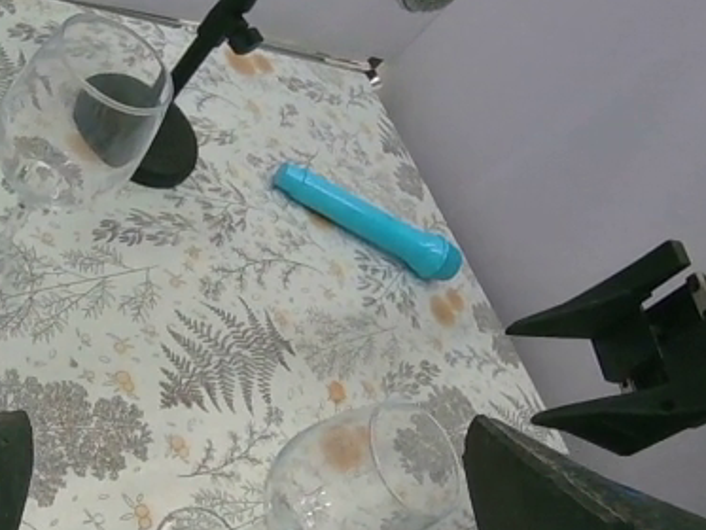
nearer of pixel (144, 474) and pixel (139, 88) = pixel (139, 88)
distance from camera to pixel (670, 46) (centimetres) = 87
estimated 3D distance, pixel (557, 258) to pixel (621, 0) (centimetres) = 29
